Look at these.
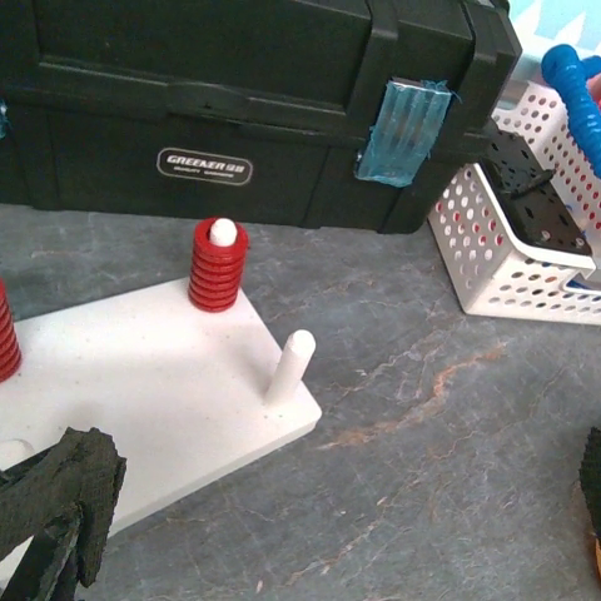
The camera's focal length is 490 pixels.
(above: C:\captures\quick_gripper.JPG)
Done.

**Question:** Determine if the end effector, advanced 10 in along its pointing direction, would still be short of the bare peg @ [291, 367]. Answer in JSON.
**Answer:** {"value": false}

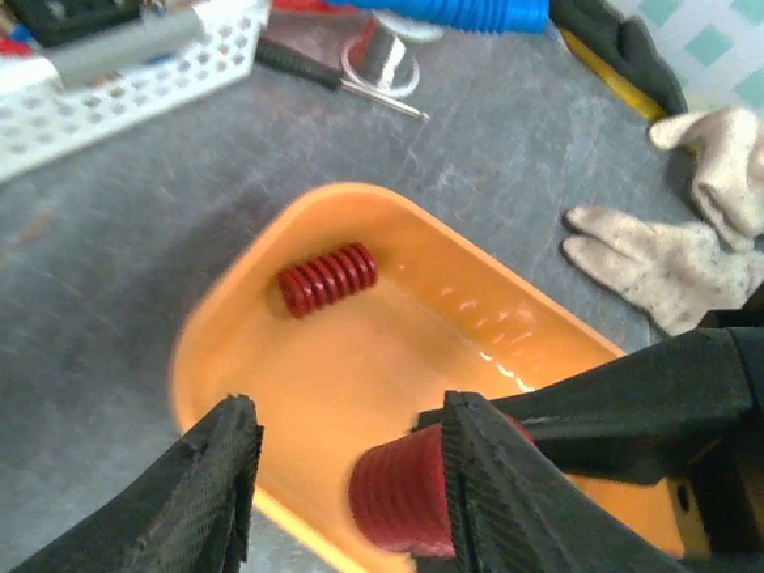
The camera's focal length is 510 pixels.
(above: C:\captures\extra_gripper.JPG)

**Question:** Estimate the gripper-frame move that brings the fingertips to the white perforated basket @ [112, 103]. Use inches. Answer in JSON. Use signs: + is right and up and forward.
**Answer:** {"right_in": -5.8, "up_in": 1.1, "forward_in": 9.4}

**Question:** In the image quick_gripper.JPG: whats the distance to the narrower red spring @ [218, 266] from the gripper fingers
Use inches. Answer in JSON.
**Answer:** {"value_in": 7.7}

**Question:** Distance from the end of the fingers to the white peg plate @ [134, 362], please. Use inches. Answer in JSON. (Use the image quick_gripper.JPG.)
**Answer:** {"value_in": 8.0}

